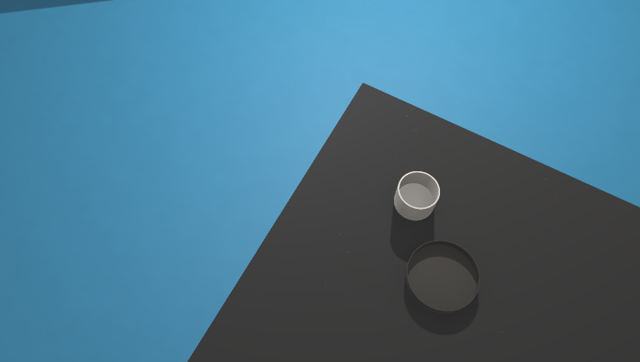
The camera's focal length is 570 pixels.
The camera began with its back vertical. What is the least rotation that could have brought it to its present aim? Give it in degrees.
approximately 63 deg

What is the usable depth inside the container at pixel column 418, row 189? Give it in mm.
approximately 45 mm

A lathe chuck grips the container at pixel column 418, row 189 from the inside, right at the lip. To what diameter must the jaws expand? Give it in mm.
approximately 73 mm

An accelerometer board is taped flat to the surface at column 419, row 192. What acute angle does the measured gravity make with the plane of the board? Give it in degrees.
approximately 90 deg

